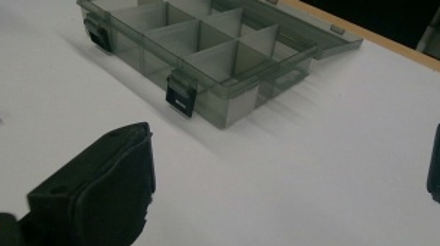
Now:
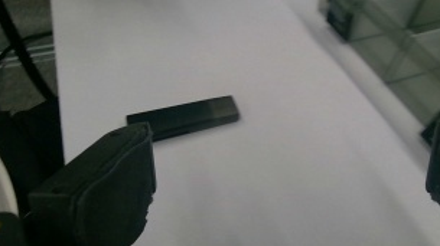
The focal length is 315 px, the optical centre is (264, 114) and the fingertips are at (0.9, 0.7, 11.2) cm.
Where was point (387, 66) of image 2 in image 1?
[140, 62]
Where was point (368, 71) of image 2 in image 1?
[132, 71]
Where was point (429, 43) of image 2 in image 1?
[161, 39]
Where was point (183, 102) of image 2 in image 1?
out of view
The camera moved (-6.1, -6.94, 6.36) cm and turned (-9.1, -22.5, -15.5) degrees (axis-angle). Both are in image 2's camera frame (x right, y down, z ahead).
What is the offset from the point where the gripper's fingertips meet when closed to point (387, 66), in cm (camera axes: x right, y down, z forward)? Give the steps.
In image 1: (140, 62)
Lens distortion: small
With the camera's turn undone = (140, 62) rotated by (9.1, 22.5, 15.5) degrees = (290, -1)
Disparity in x = 290 - 387 = -97 px
Pixels from centre = 290 - 264 = 26 px
Depth = (focal length × move right - pixels from centre × move ahead) / disparity = (315 × (-6.1) - 26 × 6.36) / (-97) = (-1921.5 - 165.36) / (-97) = -2086.86 / (-97) = 21.5 cm
Right of the camera = (x - centre x) × depth / focal length = (387 - 264) × 21.5 / 315 = 8.4 cm
Down from the camera = (y - centre y) × depth / focal length = (66 - 114) × 21.5 / 315 = -3.3 cm
Offset = (right, down, depth) - fingertips = (8.4, -3.3, 21.5) - (0.9, 0.7, 11.2) = (7.5, -4.0, 10.3) cm
If I closed now, would that point be between the fingertips? no
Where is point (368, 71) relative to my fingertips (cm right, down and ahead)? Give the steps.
In image 1: (132, 71)
Lens distortion: small
With the camera's turn undone = (132, 71) rotated by (9.1, 22.5, 15.5) degrees = (281, 7)
Disparity in x = 281 - 368 = -87 px
Pixels from centre = 281 - 264 = 17 px
Depth = (focal length × move right - pixels from centre × move ahead) / disparity = (315 × (-6.1) - 17 × 6.36) / (-87) = (-1921.5 - 108.12) / (-87) = -2029.62 / (-87) = 23.3 cm
Right of the camera = (x - centre x) × depth / focal length = (368 - 264) × 23.3 / 315 = 7.7 cm
Down from the camera = (y - centre y) × depth / focal length = (71 - 114) × 23.3 / 315 = -3.2 cm
Offset = (right, down, depth) - fingertips = (7.7, -3.2, 23.3) - (0.9, 0.7, 11.2) = (6.8, -3.9, 12.1) cm
If I closed now, would that point be between the fingertips? no
